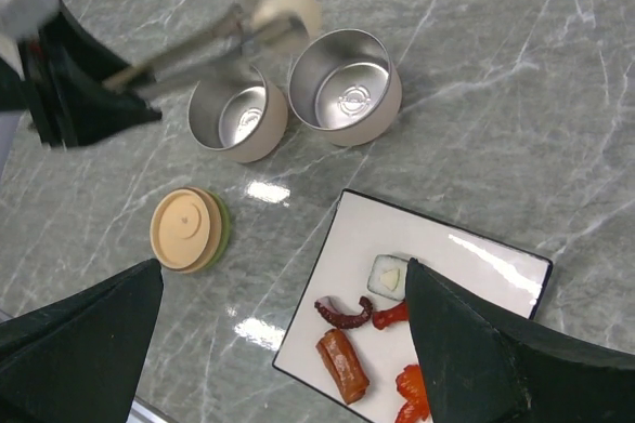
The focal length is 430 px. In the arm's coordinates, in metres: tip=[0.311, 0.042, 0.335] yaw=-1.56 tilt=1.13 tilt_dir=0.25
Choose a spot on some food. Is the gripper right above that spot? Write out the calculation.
Food: pixel (386, 281)
Going straight down, the gripper lands at: (436, 292)
Error right in the image ≈ -0.042 m
Error up in the image ≈ 0.010 m
Image right, in the arm's axes = (cos(yaw), sin(yaw)) = (cos(-1.56), sin(-1.56)) = (0.011, -1.000)
Image up, in the arm's axes = (-sin(yaw), cos(yaw)) = (1.000, 0.011)
Move = error right * image right + error up * image up = -0.042 * (0.011, -1.000) + 0.010 * (1.000, 0.011) = (0.010, 0.042) m
Target = tip + move = (0.311, 0.042) + (0.010, 0.042) = (0.321, 0.084) m
Length of the move = sqrt(0.010^2 + 0.042^2) = 0.043 m
Lined up (within 0.02 m)? 0.043 >= 0.02, so no
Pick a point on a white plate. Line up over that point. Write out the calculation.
White plate: pixel (508, 276)
Going straight down, the gripper lands at: (436, 292)
Error right in the image ≈ 0.069 m
Error up in the image ≈ 0.013 m
Image right, in the arm's axes = (cos(yaw), sin(yaw)) = (cos(-1.56), sin(-1.56)) = (0.011, -1.000)
Image up, in the arm's axes = (-sin(yaw), cos(yaw)) = (1.000, 0.011)
Move = error right * image right + error up * image up = 0.069 * (0.011, -1.000) + 0.013 * (1.000, 0.011) = (0.014, -0.069) m
Target = tip + move = (0.311, 0.042) + (0.014, -0.069) = (0.325, -0.027) m
Length of the move = sqrt(0.014^2 + (-0.069)^2) = 0.070 m
Lined up already (within 0.02 m)? 0.070 >= 0.02, so no
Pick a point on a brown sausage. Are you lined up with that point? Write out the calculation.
Brown sausage: pixel (337, 354)
Going straight down, the gripper lands at: (436, 292)
Error right in the image ≈ -0.098 m
Error up in the image ≈ -0.063 m
Image right, in the arm's axes = (cos(yaw), sin(yaw)) = (cos(-1.56), sin(-1.56)) = (0.011, -1.000)
Image up, in the arm's axes = (-sin(yaw), cos(yaw)) = (1.000, 0.011)
Move = error right * image right + error up * image up = -0.098 * (0.011, -1.000) + (-0.063) * (1.000, 0.011) = (-0.064, 0.097) m
Target = tip + move = (0.311, 0.042) + (-0.064, 0.097) = (0.247, 0.139) m
Length of the move = sqrt((-0.064)^2 + 0.097^2) = 0.116 m
Lined up (within 0.02 m)? 0.116 >= 0.02, so no
